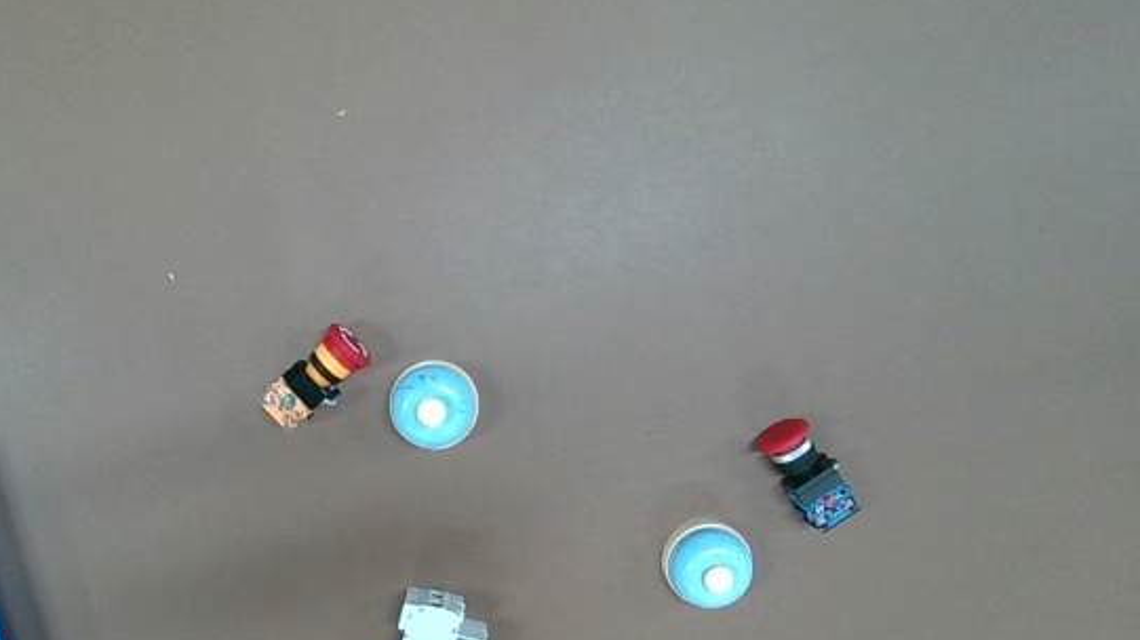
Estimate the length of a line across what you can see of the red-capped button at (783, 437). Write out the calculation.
Real size ≈ 3.6 cm
Edge pixels: (760, 449), (809, 425)
Apparent size = sqrt((809 - 760)^2 + (449 - 425)^2) = 55 px
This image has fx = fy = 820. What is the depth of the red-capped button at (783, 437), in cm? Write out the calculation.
Depth = focal length * real size / apparent size = 820 * 3.6 / 55 = 53.7 cm
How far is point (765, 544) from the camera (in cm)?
60.5
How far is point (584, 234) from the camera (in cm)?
57.1
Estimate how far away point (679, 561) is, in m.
0.58
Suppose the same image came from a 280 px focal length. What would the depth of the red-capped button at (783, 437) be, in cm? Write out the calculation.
Depth = focal length * real size / apparent size = 280 * 3.6 / 55 = 18.3 cm
